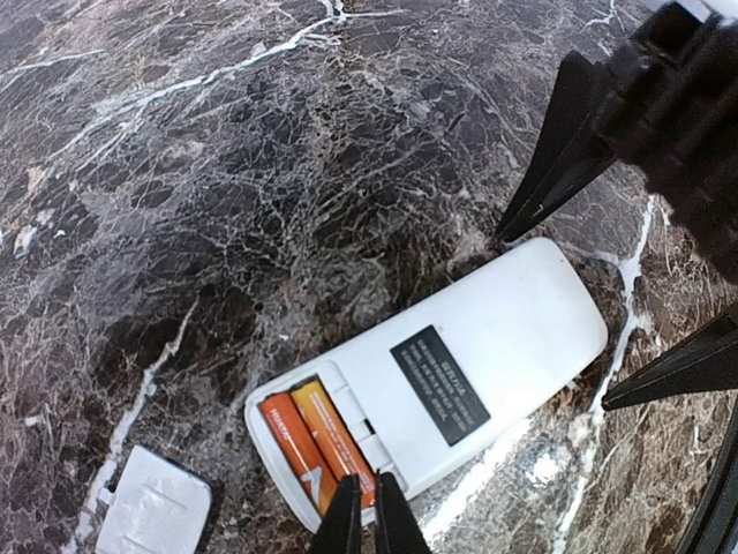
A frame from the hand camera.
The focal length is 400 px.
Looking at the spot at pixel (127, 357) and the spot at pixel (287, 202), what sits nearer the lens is the spot at pixel (127, 357).
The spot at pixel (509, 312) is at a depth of 13 cm.
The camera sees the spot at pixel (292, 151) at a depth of 17 cm.
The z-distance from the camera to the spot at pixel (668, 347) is 15 cm.
